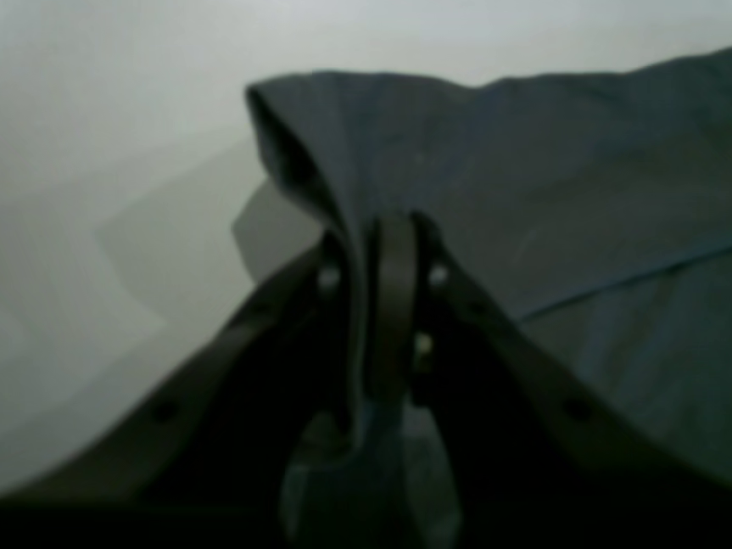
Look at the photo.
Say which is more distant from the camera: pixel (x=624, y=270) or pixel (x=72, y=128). Pixel (x=624, y=270)
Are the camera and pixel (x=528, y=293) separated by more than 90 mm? Yes
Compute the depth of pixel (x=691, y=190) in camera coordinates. Around 149 mm
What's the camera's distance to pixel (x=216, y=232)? Around 120 mm
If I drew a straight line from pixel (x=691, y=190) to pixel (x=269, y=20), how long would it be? Around 141 mm
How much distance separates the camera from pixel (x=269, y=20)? Around 119 mm
